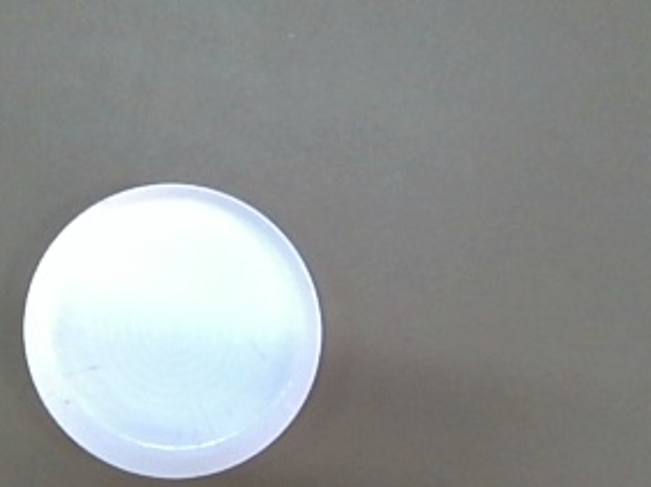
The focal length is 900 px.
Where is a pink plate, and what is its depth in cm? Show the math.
Pixel: (171, 328)
Endpoints: (24, 332), (322, 332)
Size in the image = 322 - 24 = 298 px
Actual size ~ 18.7 cm
Distance from the camera = focal length * actual size / size in the image = 900 * 18.7 / 298 = 56.5 cm
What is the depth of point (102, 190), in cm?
56.5
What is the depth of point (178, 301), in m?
0.57
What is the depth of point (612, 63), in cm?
54.6
